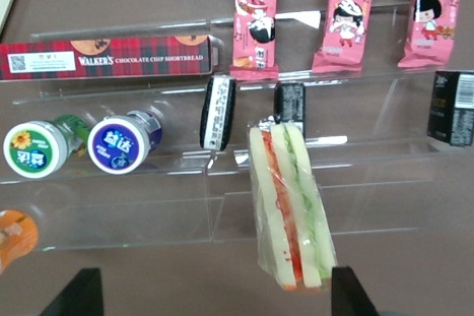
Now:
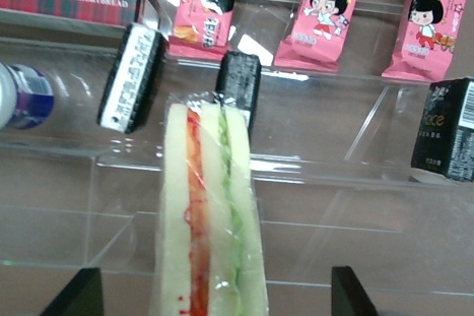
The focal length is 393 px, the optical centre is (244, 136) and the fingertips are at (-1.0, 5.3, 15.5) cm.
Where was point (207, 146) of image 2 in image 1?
[280, 156]
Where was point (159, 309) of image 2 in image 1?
[274, 259]
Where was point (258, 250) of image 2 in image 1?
[323, 218]
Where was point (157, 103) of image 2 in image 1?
[235, 121]
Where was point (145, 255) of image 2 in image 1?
[240, 224]
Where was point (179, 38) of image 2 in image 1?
[238, 66]
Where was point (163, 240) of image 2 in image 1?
[267, 220]
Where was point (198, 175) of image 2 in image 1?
[278, 177]
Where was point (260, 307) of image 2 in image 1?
[330, 251]
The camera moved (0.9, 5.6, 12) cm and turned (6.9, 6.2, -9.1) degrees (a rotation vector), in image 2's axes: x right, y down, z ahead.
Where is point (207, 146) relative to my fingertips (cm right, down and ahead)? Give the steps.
In image 1: (280, 156)
Lens distortion: small
Without the rotation = (280, 156) rotated by (-6.9, -6.2, 9.1) degrees = (230, 206)
Parallax in y = 206 − 146 = 60 px
Pixels from centre = 206 − 136 = 70 px
Depth = (focal length × move down − pixels from centre × move ahead) ÷ parallax = (393 × 5.6 − 70 × 12) ÷ 60 = (2200.8 − 840) ÷ 60 = 1360.8 ÷ 60 = 22.7 cm
Right of the camera = (x − centre x) × depth ÷ focal length = (207 − 244) × 22.7 ÷ 393 = -2.1 cm
Down from the camera = (y − centre y) × depth ÷ focal length = (146 − 136) × 22.7 ÷ 393 = 0.6 cm
Offset = (right, down, depth) − fingertips = (-2.1, 0.6, 22.7) − (-1.0, 5.3, 15.5) = (-1.1, -4.7, 7.2) cm
Between the fingers? no
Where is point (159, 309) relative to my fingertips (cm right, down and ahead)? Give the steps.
In image 1: (274, 259)
Lens distortion: small
Without the rotation = (274, 259) rotated by (-6.9, -6.2, 9.1) degrees = (207, 313)
Parallax in x = 207 − 159 = 48 px
Pixels from centre = 207 − 244 = -37 px
Depth = (focal length × move right − pixels from centre × move ahead) ÷ parallax = (393 × 0.9 − (-37) × 12) ÷ 48 = (353.7 − (-444)) ÷ 48 = 797.7 ÷ 48 = 16.6 cm
Right of the camera = (x − centre x) × depth ÷ focal length = (159 − 244) × 16.6 ÷ 393 = -3.6 cm
Down from the camera = (y − centre y) × depth ÷ focal length = (309 − 136) × 16.6 ÷ 393 = 7.3 cm
Offset = (right, down, depth) − fingertips = (-3.6, 7.3, 16.6) − (-1.0, 5.3, 15.5) = (-2.6, 2.0, 1.1) cm
Between the fingers? no
